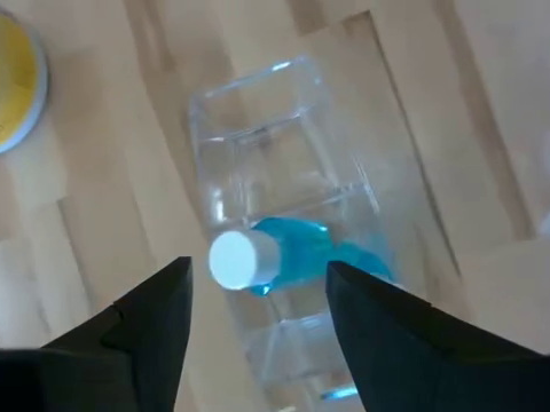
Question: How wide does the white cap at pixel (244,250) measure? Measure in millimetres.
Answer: Approx. 30 millimetres

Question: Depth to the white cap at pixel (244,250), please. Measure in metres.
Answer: Approx. 0.15 metres

